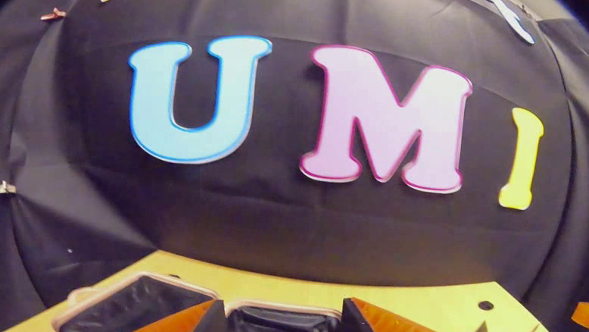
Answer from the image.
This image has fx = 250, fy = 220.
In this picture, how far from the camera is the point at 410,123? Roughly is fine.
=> 42 centimeters
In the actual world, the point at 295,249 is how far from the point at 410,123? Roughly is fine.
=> 39 centimeters
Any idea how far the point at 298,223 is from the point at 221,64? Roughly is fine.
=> 41 centimeters
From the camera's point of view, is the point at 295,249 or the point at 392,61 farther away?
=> The point at 295,249
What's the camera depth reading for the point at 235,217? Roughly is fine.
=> 51 centimeters
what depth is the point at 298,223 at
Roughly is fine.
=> 49 centimeters
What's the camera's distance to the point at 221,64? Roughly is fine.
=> 44 centimeters
